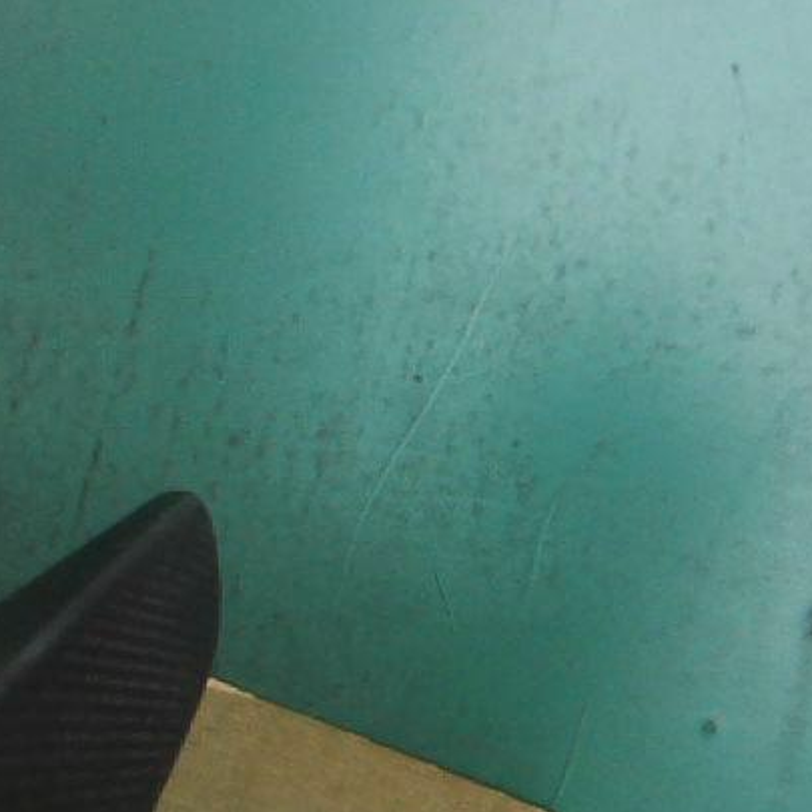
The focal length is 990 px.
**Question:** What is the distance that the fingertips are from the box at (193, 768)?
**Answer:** 187 millimeters

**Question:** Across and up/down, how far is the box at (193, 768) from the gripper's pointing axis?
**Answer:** left: 90 millimeters; down: 133 millimeters

